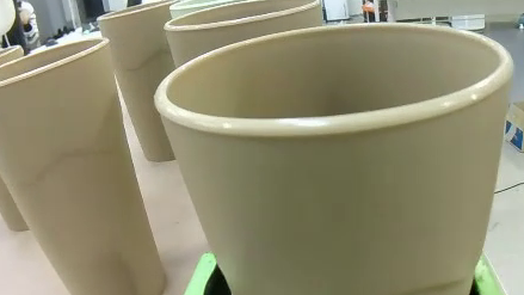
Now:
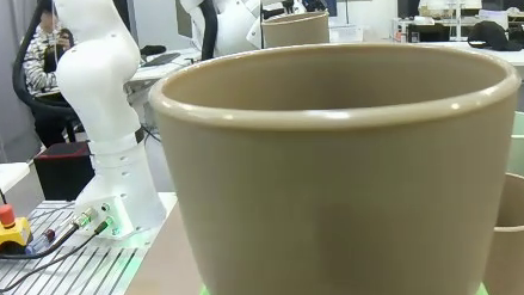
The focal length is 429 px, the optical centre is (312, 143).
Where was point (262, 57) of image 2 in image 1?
moved
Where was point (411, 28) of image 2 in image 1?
out of view
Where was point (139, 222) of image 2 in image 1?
hidden
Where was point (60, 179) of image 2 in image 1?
hidden
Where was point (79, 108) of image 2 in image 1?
out of view
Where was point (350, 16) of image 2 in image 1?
out of view
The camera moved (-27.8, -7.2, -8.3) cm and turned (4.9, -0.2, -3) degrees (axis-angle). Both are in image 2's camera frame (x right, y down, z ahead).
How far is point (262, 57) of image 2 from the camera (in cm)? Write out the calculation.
Same point in image 1: it moved, so can't triangulate
Estimated depth: about 12.6 cm
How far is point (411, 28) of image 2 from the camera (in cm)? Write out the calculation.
Same point in image 1: out of view, so can't triangulate
Estimated depth: about 534.8 cm
